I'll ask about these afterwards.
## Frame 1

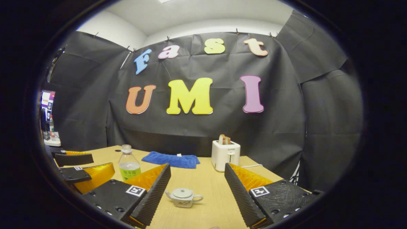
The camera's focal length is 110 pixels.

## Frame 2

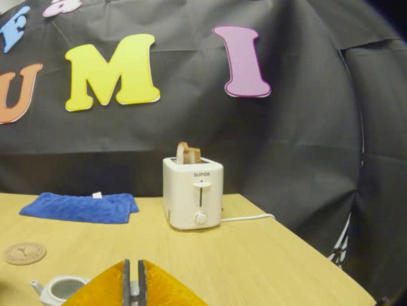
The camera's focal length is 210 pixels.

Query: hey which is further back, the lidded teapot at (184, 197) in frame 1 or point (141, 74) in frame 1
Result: Point (141, 74) in frame 1.
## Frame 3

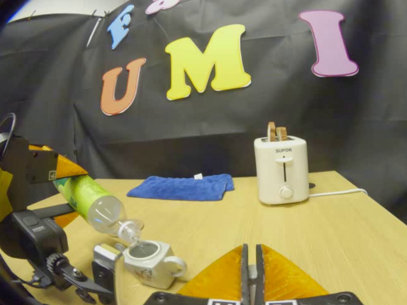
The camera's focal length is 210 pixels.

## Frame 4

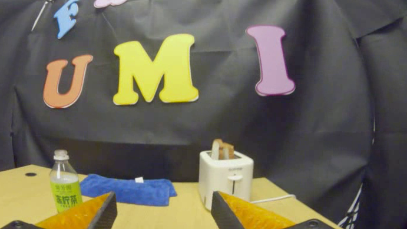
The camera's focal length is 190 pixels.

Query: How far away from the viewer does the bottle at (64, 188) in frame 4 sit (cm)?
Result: Approximately 25.6 cm.
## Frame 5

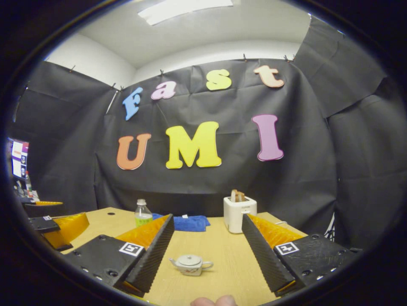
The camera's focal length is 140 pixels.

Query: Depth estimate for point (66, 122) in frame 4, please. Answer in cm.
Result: Approximately 68.7 cm.
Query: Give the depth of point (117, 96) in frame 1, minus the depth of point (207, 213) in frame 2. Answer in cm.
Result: 44.2 cm.
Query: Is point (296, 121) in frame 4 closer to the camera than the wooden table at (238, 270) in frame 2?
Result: No.
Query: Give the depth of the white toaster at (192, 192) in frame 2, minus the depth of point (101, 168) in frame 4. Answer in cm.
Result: -24.6 cm.
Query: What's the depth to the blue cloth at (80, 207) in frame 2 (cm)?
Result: Approximately 48.2 cm.
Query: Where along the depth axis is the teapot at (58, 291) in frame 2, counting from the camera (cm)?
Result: Approximately 12.7 cm.
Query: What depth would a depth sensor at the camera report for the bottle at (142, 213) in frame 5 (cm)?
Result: Approximately 36.5 cm.
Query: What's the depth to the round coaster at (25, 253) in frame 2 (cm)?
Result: Approximately 21.9 cm.
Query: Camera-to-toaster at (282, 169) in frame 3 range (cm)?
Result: Approximately 40.4 cm.
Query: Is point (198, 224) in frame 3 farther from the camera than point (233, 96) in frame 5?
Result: No.
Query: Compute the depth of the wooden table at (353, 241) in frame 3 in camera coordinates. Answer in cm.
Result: Approximately 20.5 cm.
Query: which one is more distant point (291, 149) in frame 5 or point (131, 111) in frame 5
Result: Point (131, 111) in frame 5.
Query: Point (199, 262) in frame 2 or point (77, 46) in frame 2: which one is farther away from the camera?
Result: Point (77, 46) in frame 2.
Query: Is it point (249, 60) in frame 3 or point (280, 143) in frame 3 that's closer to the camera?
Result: Point (280, 143) in frame 3.
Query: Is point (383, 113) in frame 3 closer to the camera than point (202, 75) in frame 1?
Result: Yes.
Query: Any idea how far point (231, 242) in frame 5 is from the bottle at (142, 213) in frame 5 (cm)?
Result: Approximately 34.3 cm.
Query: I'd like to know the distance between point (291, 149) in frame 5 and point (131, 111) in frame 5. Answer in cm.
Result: Approximately 128.8 cm.
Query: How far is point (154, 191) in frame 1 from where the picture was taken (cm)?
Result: Approximately 7.0 cm.
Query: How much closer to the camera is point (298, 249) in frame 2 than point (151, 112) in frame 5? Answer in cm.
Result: 66.0 cm.
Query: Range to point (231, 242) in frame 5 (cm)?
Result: Approximately 39.7 cm.
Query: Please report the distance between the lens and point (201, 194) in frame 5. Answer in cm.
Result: Approximately 74.4 cm.
